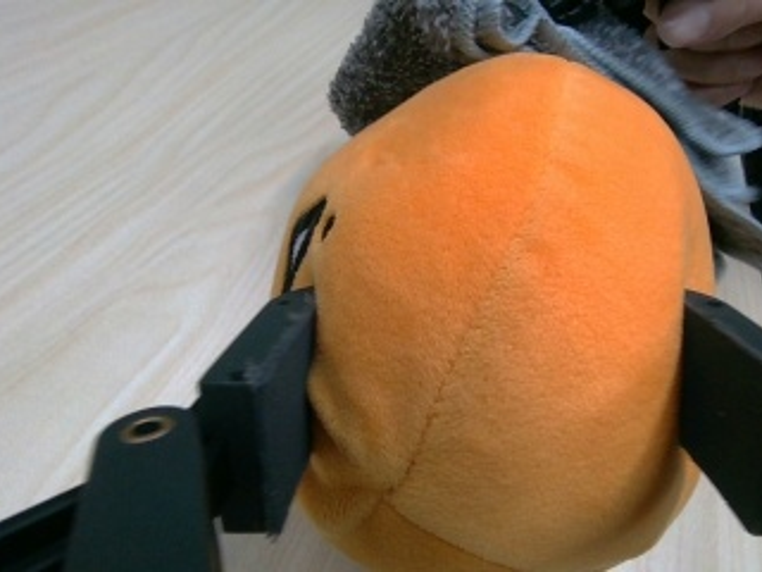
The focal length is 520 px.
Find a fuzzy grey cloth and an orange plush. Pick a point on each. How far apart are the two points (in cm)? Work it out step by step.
Fuzzy grey cloth: pixel (425, 36), depth: about 16.1 cm
Orange plush: pixel (498, 249), depth: about 7.9 cm
Offset in the image plane: about 7.4 cm
Depth offset = 16.1 - 7.9 = 8.2 cm
Total distance = sqrt(offset in the image plane^2 + depth offset^2) = sqrt(7.4^2 + 8.2^2) = 11.0 cm
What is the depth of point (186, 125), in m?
0.265
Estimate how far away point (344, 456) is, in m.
0.081
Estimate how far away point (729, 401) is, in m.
0.076
